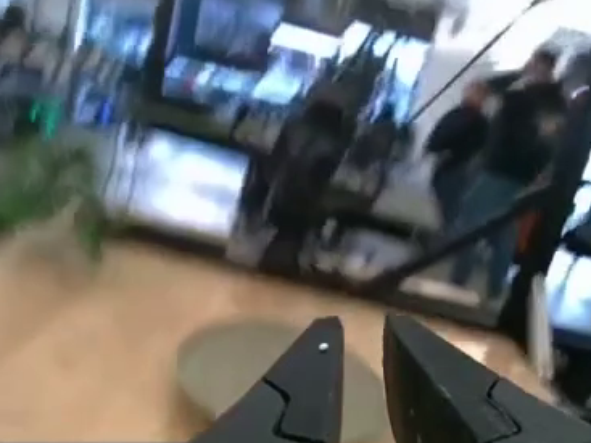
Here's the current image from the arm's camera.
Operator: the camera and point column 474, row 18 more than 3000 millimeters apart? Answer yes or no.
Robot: No.
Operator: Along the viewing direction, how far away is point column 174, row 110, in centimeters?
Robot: 124.9 centimeters.
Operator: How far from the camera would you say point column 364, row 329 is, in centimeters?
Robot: 66.9 centimeters.
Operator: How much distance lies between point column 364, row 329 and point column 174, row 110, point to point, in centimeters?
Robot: 79.9 centimeters.
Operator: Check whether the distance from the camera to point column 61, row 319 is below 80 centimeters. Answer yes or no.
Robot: Yes.
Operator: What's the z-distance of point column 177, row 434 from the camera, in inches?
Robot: 15.4 inches.
